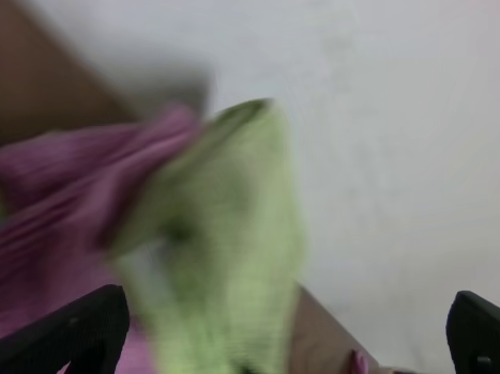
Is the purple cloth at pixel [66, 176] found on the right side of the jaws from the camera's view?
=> no
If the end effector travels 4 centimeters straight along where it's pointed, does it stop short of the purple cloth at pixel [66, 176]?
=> yes
